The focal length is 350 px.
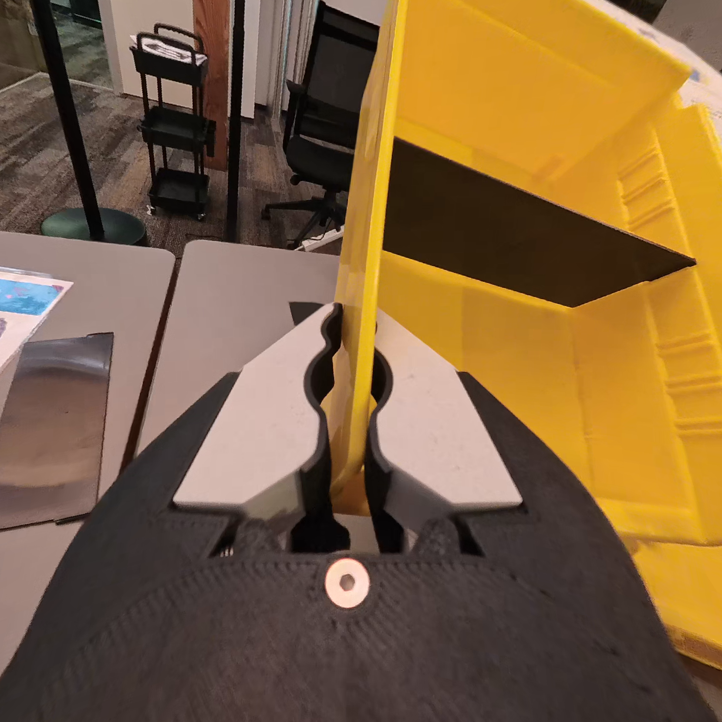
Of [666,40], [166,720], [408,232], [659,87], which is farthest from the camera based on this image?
[666,40]

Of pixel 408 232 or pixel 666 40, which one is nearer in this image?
pixel 408 232

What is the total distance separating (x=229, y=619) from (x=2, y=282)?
524 mm

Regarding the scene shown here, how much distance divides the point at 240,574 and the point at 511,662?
0.036m

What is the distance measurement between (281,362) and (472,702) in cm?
7.5

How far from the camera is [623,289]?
0.233 meters

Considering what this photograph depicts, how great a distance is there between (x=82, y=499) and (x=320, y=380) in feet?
0.898

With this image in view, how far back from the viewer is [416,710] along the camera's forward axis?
42mm

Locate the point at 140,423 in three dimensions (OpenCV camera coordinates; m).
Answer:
(-0.202, 0.055, 0.318)

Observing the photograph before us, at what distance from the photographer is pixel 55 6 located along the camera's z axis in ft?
11.199

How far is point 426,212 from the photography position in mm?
185

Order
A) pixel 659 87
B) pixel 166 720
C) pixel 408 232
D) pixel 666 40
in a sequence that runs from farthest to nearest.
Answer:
1. pixel 666 40
2. pixel 659 87
3. pixel 408 232
4. pixel 166 720

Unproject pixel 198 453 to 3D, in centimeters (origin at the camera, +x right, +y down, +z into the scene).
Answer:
(-3.4, 1.8, 7.3)

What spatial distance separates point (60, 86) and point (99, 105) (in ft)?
7.252

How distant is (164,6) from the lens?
8.434ft

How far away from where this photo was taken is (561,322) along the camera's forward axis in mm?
252

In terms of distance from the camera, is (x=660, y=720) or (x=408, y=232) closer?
(x=660, y=720)

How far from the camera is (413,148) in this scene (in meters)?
0.152

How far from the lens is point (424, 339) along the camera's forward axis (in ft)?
0.687

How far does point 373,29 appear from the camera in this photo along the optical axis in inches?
62.77

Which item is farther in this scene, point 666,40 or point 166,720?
point 666,40

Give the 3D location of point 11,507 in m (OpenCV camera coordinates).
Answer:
(-0.249, 0.102, 0.249)

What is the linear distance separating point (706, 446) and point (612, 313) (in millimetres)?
90
